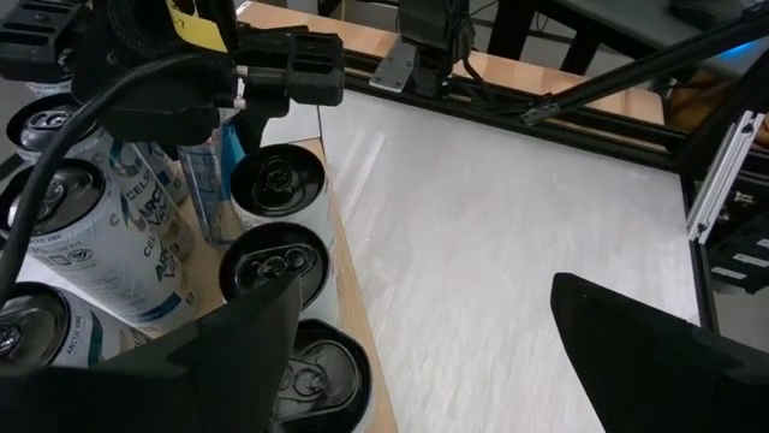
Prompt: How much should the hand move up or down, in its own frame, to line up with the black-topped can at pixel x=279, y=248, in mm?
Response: It's 25 mm down in the gripper's frame.

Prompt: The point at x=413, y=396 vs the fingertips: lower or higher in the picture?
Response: In the picture, the point at x=413, y=396 appears lower than the fingertips.

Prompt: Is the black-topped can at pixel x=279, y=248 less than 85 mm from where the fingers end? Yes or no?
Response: no

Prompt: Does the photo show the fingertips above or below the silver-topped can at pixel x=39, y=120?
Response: In the photo, the fingertips are below the silver-topped can at pixel x=39, y=120.

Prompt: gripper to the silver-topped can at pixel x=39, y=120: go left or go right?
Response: That's left.

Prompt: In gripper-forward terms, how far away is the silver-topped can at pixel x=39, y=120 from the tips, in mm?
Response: The silver-topped can at pixel x=39, y=120: 153 mm.

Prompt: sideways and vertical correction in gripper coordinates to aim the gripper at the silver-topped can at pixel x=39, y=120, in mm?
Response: Move 232 mm left and 31 mm up.

